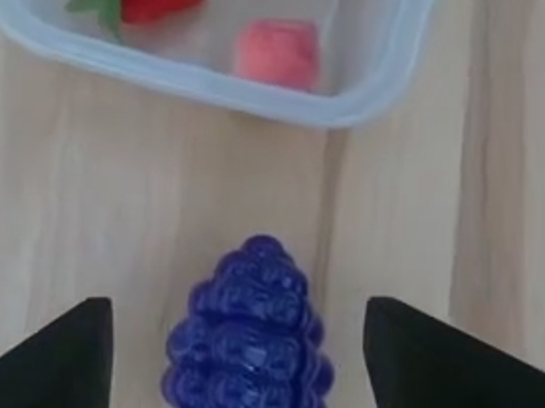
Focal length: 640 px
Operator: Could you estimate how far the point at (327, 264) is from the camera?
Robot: 22.1 cm
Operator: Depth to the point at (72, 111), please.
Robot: 21.5 cm
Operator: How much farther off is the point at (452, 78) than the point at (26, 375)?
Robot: 16.3 cm
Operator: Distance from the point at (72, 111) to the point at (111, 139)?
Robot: 1.7 cm
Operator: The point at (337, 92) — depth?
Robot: 22.9 cm
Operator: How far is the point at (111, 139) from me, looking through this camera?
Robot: 21.6 cm
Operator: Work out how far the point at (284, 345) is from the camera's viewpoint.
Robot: 17.7 cm
